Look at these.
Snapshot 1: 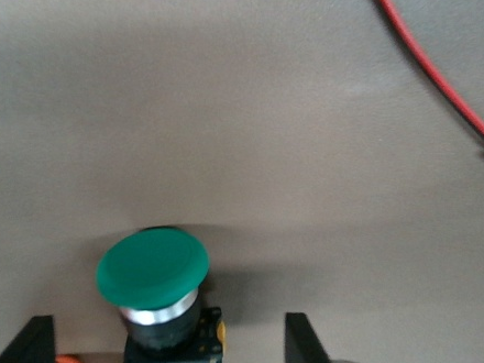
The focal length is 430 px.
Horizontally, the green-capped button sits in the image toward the left.
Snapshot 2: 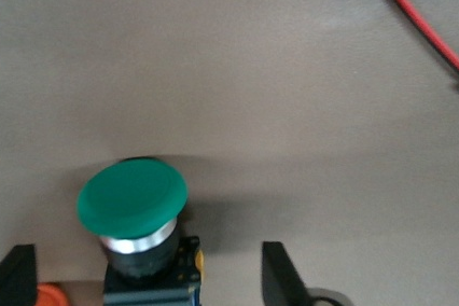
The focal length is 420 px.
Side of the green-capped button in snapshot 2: left.
